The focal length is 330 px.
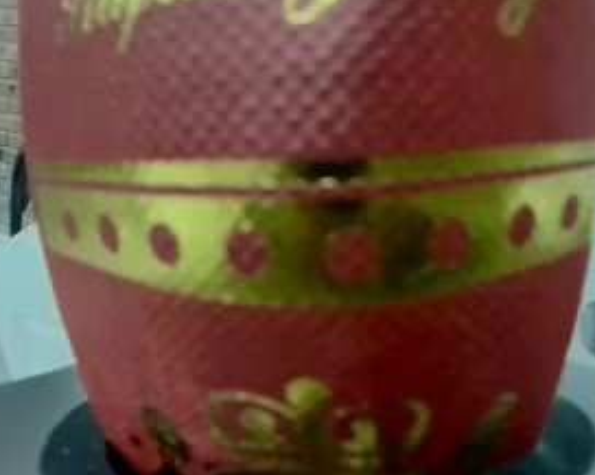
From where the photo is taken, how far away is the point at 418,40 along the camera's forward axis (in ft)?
0.119

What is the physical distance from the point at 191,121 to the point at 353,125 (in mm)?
23

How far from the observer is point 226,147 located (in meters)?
0.043

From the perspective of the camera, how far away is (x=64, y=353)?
1.558 ft

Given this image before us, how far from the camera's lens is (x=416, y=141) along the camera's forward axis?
0.134ft

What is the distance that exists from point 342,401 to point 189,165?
0.148 ft

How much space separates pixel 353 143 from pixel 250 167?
0.046ft

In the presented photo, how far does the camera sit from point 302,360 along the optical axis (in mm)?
53

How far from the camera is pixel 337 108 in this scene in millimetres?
39

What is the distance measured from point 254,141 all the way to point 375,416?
5.0 centimetres

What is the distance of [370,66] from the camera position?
0.037m

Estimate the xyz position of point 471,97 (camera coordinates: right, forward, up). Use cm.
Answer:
(2.4, 3.9, 1.9)

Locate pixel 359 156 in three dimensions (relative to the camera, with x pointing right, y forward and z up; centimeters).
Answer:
(0.8, 4.1, 1.0)

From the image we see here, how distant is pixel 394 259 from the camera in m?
0.046

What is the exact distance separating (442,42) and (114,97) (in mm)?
50

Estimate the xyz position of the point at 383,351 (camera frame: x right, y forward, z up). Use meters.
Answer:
(0.013, 0.051, -0.018)

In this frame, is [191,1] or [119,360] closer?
[191,1]

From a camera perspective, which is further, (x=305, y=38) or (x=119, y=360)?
(x=119, y=360)

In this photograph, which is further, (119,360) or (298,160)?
(119,360)

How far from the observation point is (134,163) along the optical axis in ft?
0.155
